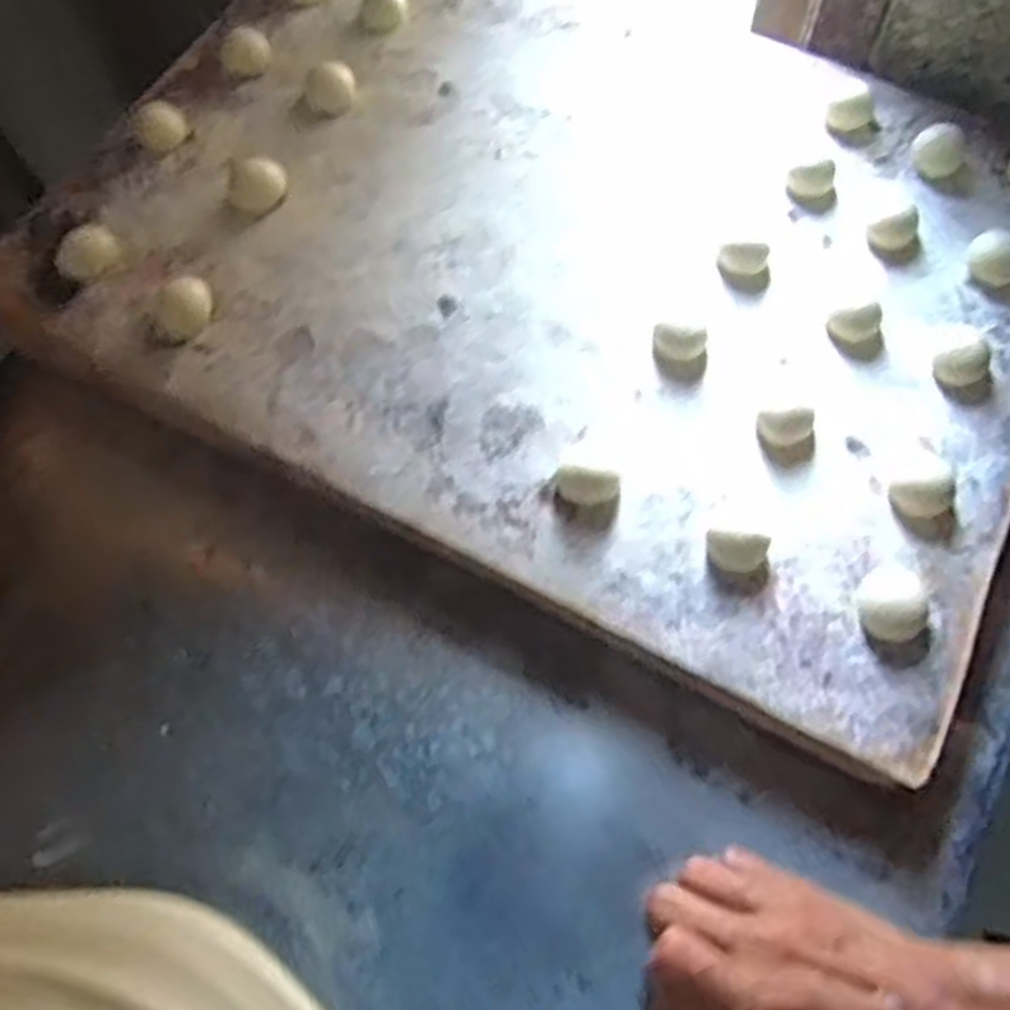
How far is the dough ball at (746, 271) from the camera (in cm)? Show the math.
Edge pixels: (716, 266), (769, 266)
Real size ≈ 3.1 cm
Apparent size = 769 - 716 = 53 px
Focal length ≈ 960 px
Depth = focal length × real size / apparent size = 960 × 3.1 / 53 = 56.2 cm
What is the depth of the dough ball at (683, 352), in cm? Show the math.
Edge pixels: (679, 324), (679, 383)
Real size ≈ 3.3 cm
Apparent size = 383 - 324 = 59 px
Depth = focal length × real size / apparent size = 960 × 3.3 / 59 = 53.7 cm
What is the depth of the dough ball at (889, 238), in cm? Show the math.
Edge pixels: (896, 209), (896, 263)
Real size ≈ 3.3 cm
Apparent size = 263 - 209 = 54 px
Depth = focal length × real size / apparent size = 960 × 3.3 / 54 = 58.7 cm
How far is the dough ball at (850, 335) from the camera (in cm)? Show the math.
Edge pixels: (865, 303), (864, 361)
Real size ≈ 3.3 cm
Apparent size = √((865 - 864)² + (361 - 303)²) = 58 px
Depth = focal length × real size / apparent size = 960 × 3.3 / 58 = 54.6 cm
